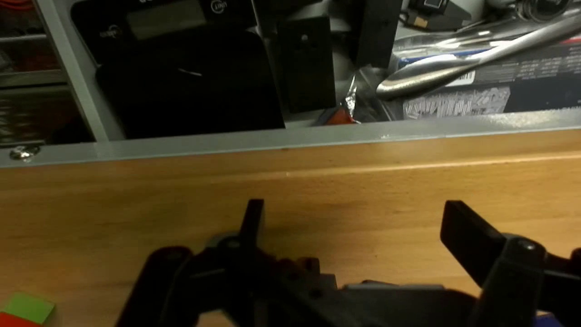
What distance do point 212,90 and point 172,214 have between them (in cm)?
12.1

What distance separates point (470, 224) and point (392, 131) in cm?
14.6

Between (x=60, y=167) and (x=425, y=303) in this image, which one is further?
(x=60, y=167)

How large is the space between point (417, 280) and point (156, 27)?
0.308 m

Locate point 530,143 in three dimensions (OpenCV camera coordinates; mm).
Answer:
(171, -16, 239)

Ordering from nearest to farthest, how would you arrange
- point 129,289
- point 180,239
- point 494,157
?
point 494,157, point 180,239, point 129,289

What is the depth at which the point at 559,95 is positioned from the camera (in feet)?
1.065

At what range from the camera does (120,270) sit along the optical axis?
27.0cm

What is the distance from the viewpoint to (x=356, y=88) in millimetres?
319

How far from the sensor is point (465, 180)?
0.232 meters

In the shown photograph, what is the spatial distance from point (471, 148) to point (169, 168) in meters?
0.218

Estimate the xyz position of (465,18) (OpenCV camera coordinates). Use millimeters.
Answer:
(163, -137, 313)

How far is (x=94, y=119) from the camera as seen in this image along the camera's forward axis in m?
0.301

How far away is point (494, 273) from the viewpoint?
0.306 ft

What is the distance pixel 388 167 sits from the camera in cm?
22.7

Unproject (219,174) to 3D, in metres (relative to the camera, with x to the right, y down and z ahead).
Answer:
(-0.050, 0.007, 0.230)

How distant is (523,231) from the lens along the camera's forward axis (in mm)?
259

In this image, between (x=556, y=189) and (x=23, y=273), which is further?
(x=23, y=273)

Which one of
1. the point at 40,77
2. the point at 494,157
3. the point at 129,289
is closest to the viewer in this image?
the point at 494,157

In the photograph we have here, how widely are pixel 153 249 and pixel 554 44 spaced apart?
1.269ft

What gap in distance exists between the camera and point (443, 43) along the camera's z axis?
315 millimetres

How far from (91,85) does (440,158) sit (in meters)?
0.291

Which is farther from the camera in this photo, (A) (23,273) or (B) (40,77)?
(B) (40,77)
